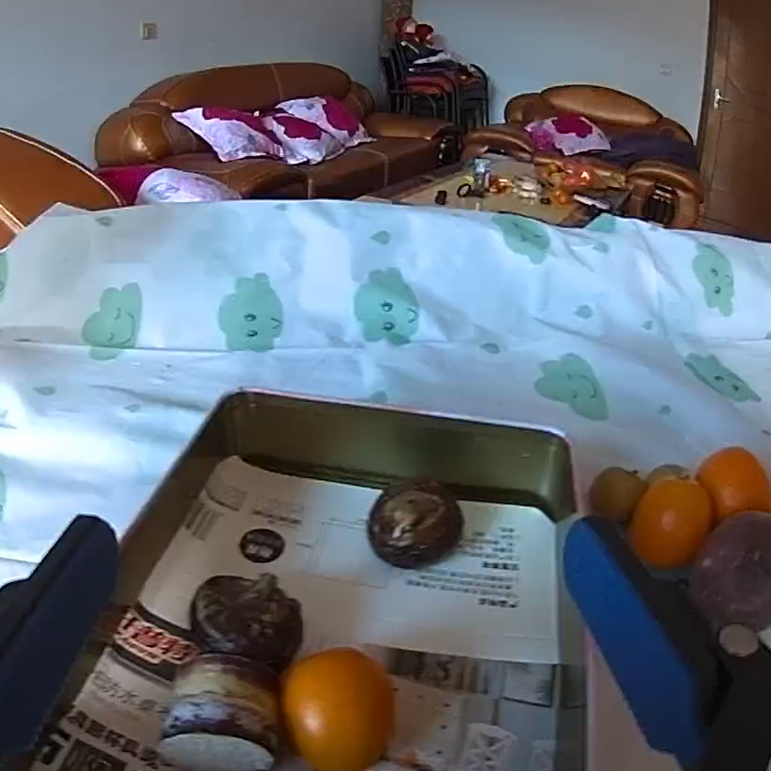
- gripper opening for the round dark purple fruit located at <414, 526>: 3.8 centimeters
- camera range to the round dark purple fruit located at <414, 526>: 21.2 centimeters
